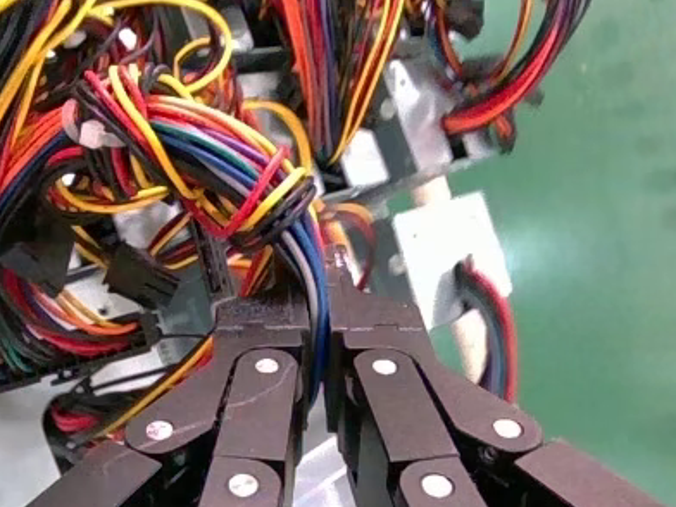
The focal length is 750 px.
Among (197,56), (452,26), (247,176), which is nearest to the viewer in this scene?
(247,176)

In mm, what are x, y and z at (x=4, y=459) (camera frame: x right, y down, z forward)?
(-143, 88, 307)

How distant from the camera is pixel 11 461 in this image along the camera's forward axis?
30.9 centimetres

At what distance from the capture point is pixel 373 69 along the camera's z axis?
327 millimetres

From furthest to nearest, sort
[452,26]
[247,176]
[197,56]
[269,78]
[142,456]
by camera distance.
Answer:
[452,26], [269,78], [197,56], [247,176], [142,456]

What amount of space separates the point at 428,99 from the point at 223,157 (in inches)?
12.01

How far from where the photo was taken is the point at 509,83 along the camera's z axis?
399mm

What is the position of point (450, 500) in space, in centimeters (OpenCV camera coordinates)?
(1.3, 2.8, 8.7)

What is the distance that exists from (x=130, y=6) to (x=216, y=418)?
12.6 cm

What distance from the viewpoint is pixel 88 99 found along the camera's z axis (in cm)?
13.8

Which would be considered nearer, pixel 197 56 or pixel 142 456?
pixel 142 456

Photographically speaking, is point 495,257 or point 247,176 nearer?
point 247,176

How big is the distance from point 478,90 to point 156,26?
0.260 meters

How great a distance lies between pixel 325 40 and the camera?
0.308 meters

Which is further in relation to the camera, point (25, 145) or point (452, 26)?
point (452, 26)

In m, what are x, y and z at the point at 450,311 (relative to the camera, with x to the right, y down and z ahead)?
(0.058, 0.031, 0.406)

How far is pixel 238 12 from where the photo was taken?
329mm

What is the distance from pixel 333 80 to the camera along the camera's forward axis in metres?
0.320

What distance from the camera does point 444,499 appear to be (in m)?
0.087

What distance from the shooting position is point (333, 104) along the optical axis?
1.070ft

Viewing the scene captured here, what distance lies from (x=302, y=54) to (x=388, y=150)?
0.332 ft

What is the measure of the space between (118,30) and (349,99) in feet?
0.507

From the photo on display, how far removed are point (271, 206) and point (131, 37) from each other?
3.32 inches
